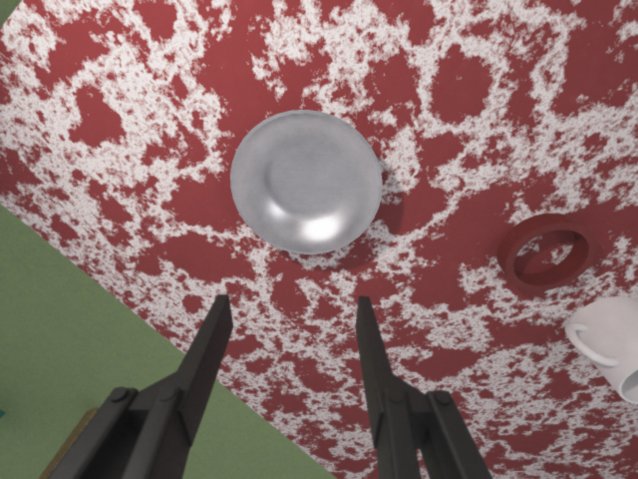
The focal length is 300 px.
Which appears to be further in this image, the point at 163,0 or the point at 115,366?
the point at 115,366

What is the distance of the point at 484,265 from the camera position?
0.38 metres

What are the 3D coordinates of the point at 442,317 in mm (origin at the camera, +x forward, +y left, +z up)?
(426, -173, -110)

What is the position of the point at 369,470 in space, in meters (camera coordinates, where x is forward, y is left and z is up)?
(0.671, -0.111, -0.511)

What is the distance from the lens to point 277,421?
0.59 metres

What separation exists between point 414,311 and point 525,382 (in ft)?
0.81

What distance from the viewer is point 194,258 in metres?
0.40

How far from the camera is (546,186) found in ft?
1.05

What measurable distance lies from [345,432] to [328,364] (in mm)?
207

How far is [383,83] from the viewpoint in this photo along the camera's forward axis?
281mm

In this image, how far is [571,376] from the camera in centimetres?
47.2

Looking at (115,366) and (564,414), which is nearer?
(564,414)

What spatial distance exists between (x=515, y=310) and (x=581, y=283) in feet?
0.27

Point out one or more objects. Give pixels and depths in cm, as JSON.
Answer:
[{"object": "bowl", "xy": [306, 182], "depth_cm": 33.1}, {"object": "mug", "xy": [610, 339], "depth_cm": 35.9}]

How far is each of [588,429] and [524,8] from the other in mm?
681

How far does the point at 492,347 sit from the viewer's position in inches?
17.72

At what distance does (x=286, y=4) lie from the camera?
0.26 metres

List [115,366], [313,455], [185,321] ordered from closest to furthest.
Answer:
1. [185,321]
2. [313,455]
3. [115,366]
